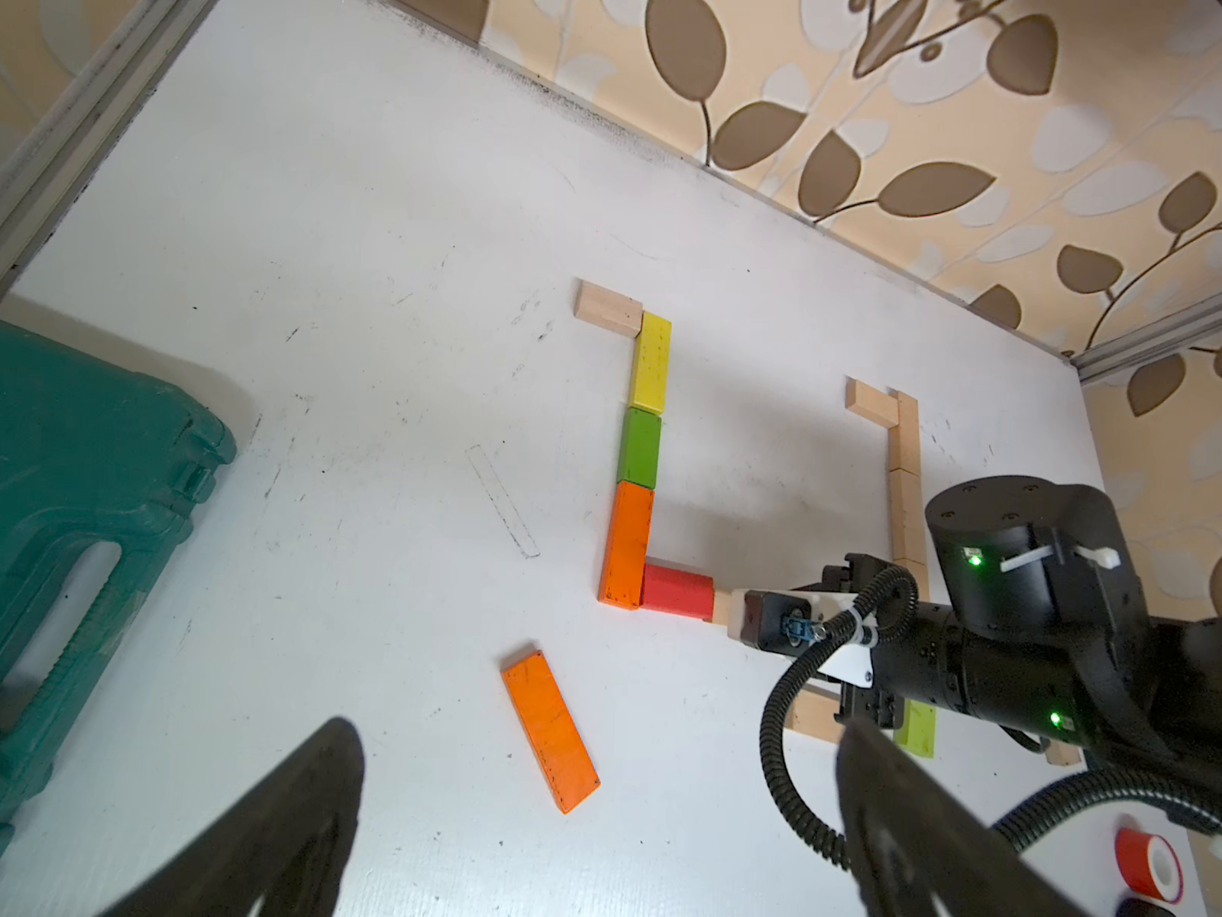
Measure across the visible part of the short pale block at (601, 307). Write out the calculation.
Real size: about 6.1 cm
Edges: (576, 297), (640, 322)
Size in pixels = sqrt((640 - 576)^2 + (322 - 297)^2) = 69 px
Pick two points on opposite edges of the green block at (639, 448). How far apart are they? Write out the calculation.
Real size: about 6.0 cm
Edges: (635, 484), (644, 410)
Size in pixels = sqrt((644 - 635)^2 + (484 - 410)^2) = 75 px
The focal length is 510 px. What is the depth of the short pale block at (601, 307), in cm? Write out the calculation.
Depth = focal length * real size / size in pixels = 510 * 6.1 / 69 = 45.1 cm
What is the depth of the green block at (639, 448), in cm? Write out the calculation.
Depth = focal length * real size / size in pixels = 510 * 6.0 / 75 = 40.8 cm
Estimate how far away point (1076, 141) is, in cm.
51.9
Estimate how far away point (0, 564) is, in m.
0.227
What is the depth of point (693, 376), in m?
0.475
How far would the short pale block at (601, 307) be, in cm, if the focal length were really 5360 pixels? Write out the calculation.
Depth = focal length * real size / size in pixels = 5360 * 6.1 / 69 = 473.9 cm
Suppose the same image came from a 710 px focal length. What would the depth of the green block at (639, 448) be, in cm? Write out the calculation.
Depth = focal length * real size / size in pixels = 710 * 6.0 / 75 = 56.8 cm
